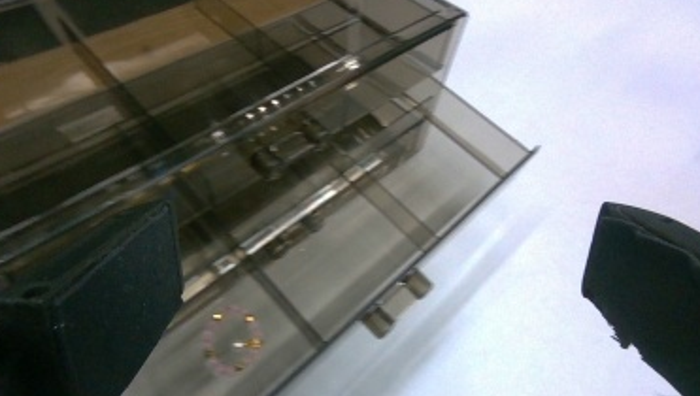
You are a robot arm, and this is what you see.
Q1. Distance, point (140,181) to point (244,42), in m?
A1. about 0.111 meters

Q2. In terms of depth, which comes first from the camera: point (140,181) or point (321,321)?
A2. point (140,181)

Q3. For this image, determine the depth of point (434,379). (in m)
A3. about 0.205 meters

